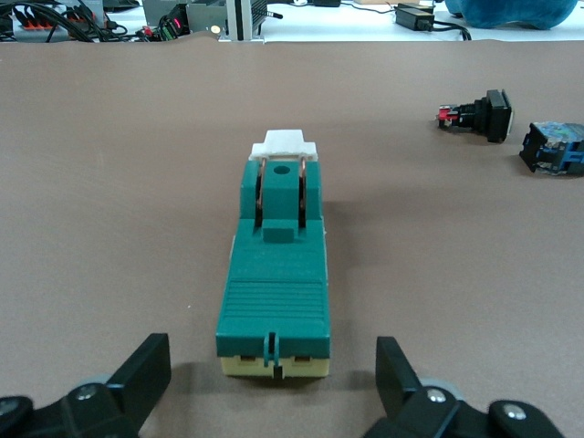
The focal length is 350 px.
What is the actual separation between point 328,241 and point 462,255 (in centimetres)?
7.9

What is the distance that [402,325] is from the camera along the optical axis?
0.170 meters

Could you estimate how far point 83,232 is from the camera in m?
0.222

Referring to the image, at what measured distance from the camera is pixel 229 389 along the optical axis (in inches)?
5.71

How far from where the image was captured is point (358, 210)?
0.795 ft

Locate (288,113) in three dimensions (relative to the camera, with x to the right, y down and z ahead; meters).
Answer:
(-0.006, -0.116, 0.376)

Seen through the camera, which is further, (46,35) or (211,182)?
(46,35)

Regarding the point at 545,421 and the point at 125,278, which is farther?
the point at 125,278

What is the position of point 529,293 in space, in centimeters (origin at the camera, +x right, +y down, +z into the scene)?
(12.5, 3.7, 18.6)

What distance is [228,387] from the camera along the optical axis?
14.6cm

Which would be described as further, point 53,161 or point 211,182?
point 53,161

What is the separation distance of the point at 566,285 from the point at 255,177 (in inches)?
6.99

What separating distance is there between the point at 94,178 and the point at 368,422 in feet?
0.834

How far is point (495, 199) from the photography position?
0.254m

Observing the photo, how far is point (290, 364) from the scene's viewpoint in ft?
0.457

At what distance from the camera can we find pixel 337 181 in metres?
0.272

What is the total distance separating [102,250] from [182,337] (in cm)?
8.5

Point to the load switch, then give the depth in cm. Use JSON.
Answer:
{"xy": [275, 275], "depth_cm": 15.3}
